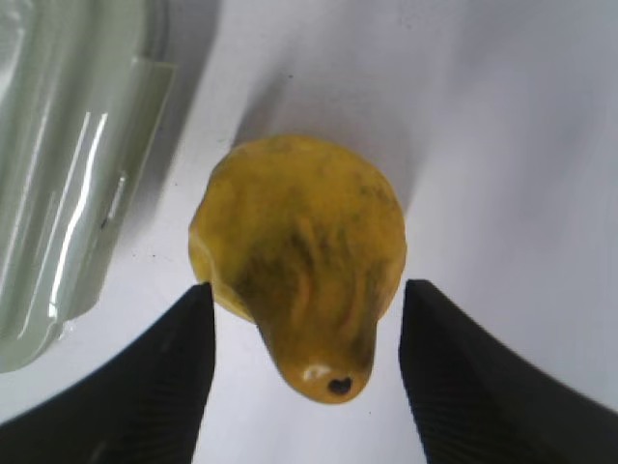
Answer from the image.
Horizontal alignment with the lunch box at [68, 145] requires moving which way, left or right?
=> Left, I think.
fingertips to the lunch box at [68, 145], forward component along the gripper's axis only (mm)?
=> Estimated 24mm.
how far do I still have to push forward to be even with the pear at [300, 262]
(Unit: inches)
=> Approx. 0.4in.
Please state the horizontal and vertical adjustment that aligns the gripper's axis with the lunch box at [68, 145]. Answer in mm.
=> It's 62mm to the left and 38mm up.
